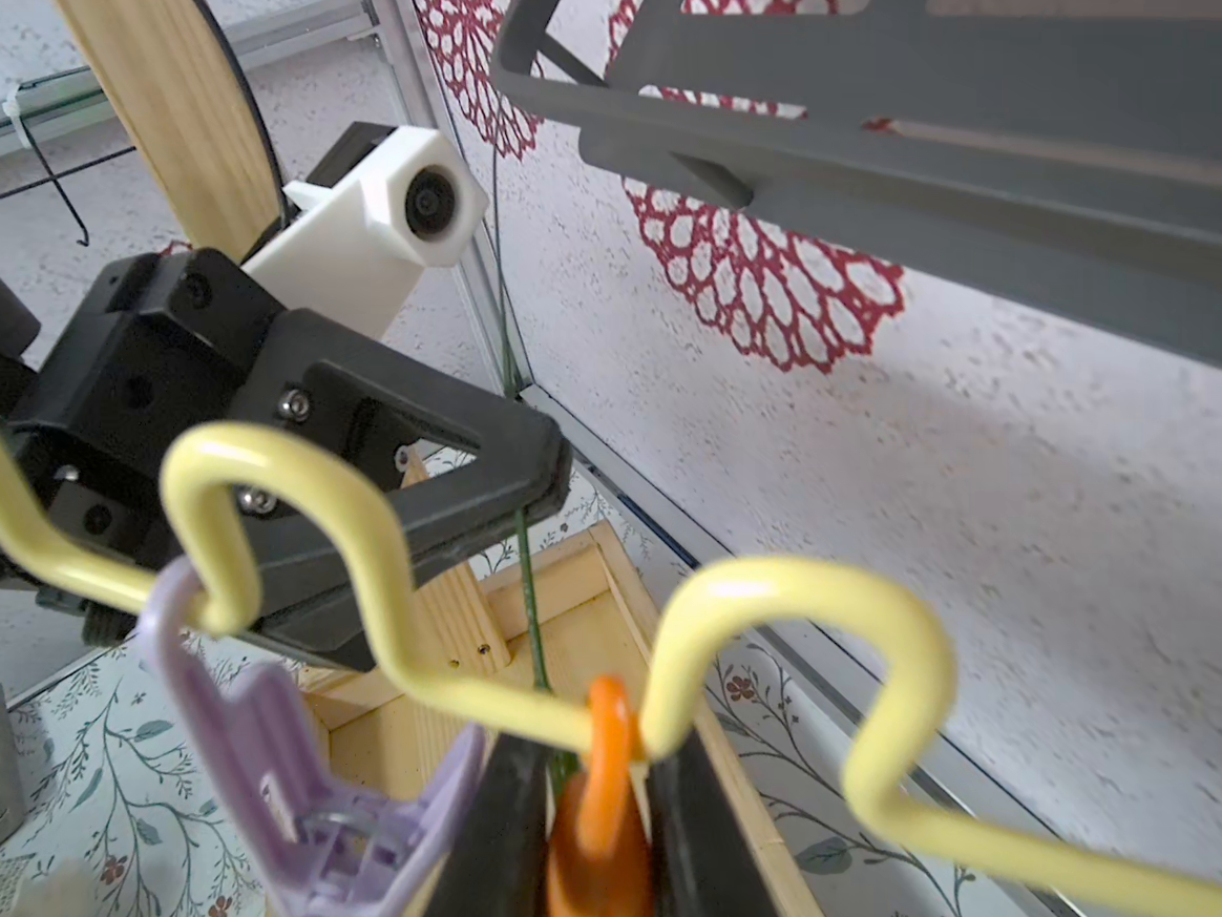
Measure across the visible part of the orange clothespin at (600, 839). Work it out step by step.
Actual size ≈ 1.0 cm
Endpoints: (550, 839), (646, 839)
Size in the image = 646 - 550 = 96 px
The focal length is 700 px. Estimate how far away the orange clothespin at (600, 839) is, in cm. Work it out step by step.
Depth = focal length × actual size / size in the image = 700 × 1.0 / 96 = 7.3 cm
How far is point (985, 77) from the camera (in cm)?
14.5
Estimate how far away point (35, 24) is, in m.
0.489
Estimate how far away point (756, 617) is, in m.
0.070
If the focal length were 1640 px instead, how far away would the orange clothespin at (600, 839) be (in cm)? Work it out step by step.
Depth = focal length × actual size / size in the image = 1640 × 1.0 / 96 = 17.1 cm
